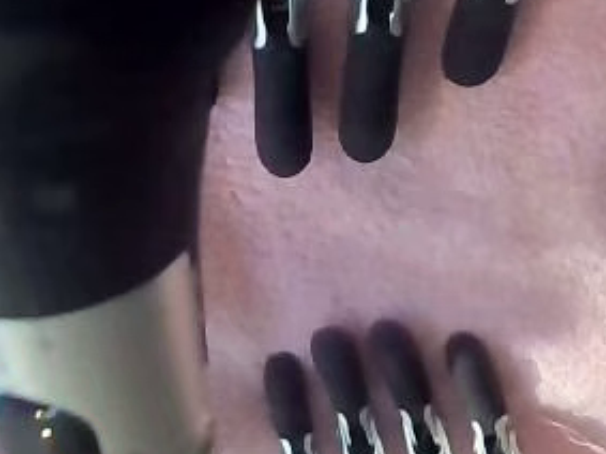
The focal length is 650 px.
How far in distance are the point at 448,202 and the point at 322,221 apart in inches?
1.23

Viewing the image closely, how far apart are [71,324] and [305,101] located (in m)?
0.083

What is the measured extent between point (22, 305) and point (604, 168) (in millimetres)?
138

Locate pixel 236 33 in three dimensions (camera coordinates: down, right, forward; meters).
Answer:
(-0.020, -0.007, 0.064)

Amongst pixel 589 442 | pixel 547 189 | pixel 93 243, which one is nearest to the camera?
pixel 93 243

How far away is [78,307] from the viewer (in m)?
0.062

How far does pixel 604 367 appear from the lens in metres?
0.186

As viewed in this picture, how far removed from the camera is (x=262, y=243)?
160mm

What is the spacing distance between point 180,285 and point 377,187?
0.303 ft

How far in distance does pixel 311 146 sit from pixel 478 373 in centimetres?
7.7

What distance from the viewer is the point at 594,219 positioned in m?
0.164

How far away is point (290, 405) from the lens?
17.5 centimetres

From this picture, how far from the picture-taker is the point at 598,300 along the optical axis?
0.176 m

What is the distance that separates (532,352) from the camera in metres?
0.184

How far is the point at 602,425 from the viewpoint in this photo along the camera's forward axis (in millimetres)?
196

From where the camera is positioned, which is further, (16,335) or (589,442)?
(589,442)

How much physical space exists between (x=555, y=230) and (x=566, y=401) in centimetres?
5.7

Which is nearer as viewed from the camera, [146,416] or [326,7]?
[146,416]

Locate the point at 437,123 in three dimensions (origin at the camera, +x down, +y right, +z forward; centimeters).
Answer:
(-2.4, 3.0, 14.7)

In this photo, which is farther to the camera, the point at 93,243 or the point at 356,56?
the point at 356,56

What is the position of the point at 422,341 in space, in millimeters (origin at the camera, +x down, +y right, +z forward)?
(31, 33, 182)

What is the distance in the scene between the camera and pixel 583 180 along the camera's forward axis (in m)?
0.158

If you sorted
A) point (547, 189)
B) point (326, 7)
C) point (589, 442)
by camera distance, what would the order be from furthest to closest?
point (589, 442) > point (547, 189) > point (326, 7)
